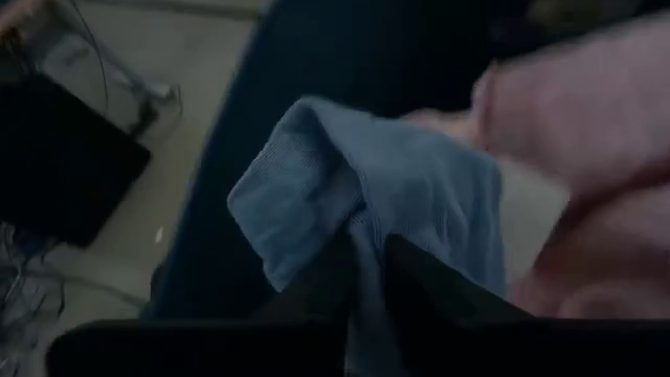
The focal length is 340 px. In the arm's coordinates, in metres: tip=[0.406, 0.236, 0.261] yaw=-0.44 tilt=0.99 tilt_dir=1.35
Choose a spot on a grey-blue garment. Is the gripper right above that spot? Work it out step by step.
Grey-blue garment: pixel (312, 183)
Spot straight below the gripper: (369, 251)
Offset right in the picture ≈ -0.013 m
Offset up in the picture ≈ 0.016 m
Picture right, in the arm's axes = (cos(yaw), sin(yaw)) = (cos(-0.44), sin(-0.44)) = (0.905, -0.426)
Picture up, in the arm's axes = (-sin(yaw), cos(yaw)) = (0.426, 0.905)
Move = offset right × picture right + offset up × picture up = -0.013 × (0.905, -0.426) + 0.016 × (0.426, 0.905) = (-0.005, 0.020) m
New position = tip + move = (0.406, 0.236) + (-0.005, 0.020) = (0.401, 0.256) m
Length of the move = √((-0.005)² + 0.020²) = 0.021 m
Lined up (within 0.02 m)? 0.021 ≥ 0.02, so no
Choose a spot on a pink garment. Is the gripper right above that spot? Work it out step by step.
Pink garment: pixel (576, 105)
Spot straight below the gripper: (369, 251)
Offset right in the picture ≈ 0.087 m
Offset up in the picture ≈ 0.065 m
Picture right, in the arm's axes = (cos(yaw), sin(yaw)) = (cos(-0.44), sin(-0.44)) = (0.905, -0.426)
Picture up, in the arm's axes = (-sin(yaw), cos(yaw)) = (0.426, 0.905)
Move = offset right × picture right + offset up × picture up = 0.087 × (0.905, -0.426) + 0.065 × (0.426, 0.905) = (0.106, 0.022) m
New position = tip + move = (0.406, 0.236) + (0.106, 0.022) = (0.512, 0.258) m
Length of the move = √(0.106² + 0.022²) = 0.108 m
Lined up (within 0.02 m)? 0.108 ≥ 0.02, so no
